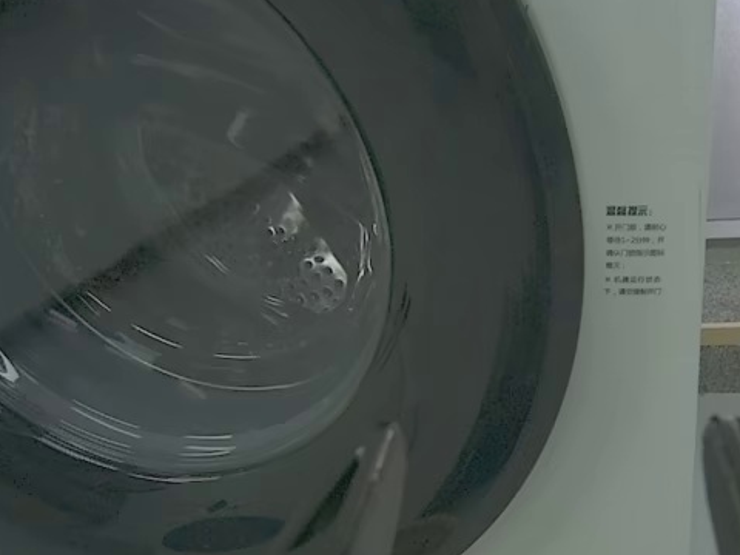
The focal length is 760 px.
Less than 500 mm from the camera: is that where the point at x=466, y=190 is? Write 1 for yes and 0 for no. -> 1
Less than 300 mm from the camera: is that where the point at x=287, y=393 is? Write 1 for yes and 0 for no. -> 0
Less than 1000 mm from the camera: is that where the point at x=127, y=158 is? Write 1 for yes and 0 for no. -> 1
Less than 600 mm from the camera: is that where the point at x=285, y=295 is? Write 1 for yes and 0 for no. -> 1
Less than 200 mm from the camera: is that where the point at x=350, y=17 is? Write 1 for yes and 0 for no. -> 0
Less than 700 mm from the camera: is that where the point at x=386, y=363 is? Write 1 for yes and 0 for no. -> 1
